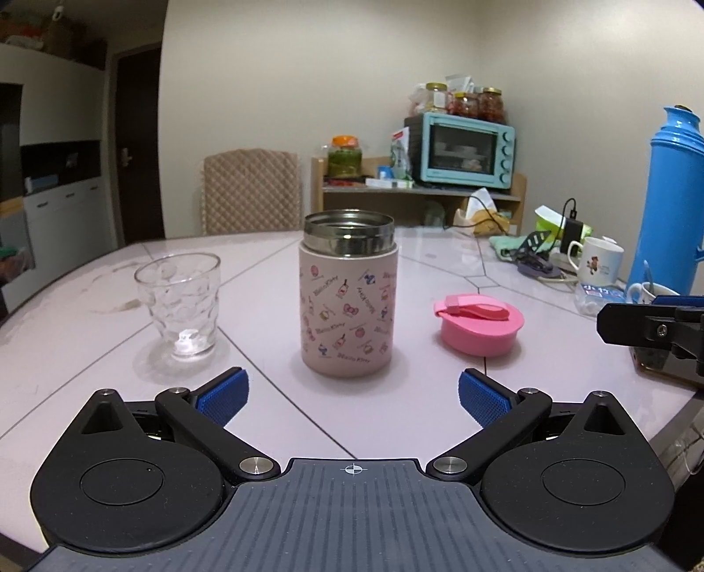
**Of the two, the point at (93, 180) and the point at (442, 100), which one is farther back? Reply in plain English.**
The point at (93, 180) is the farther one.

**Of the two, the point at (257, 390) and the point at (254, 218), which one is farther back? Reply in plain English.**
The point at (254, 218) is the farther one.

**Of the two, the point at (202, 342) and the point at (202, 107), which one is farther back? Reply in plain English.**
The point at (202, 107) is the farther one.

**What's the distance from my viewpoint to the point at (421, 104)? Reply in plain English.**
Depth: 4.0 feet.

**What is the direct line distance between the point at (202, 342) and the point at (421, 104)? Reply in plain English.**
4.4 feet or so.

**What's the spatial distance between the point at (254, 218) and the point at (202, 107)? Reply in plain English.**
They're about 2.0 feet apart.

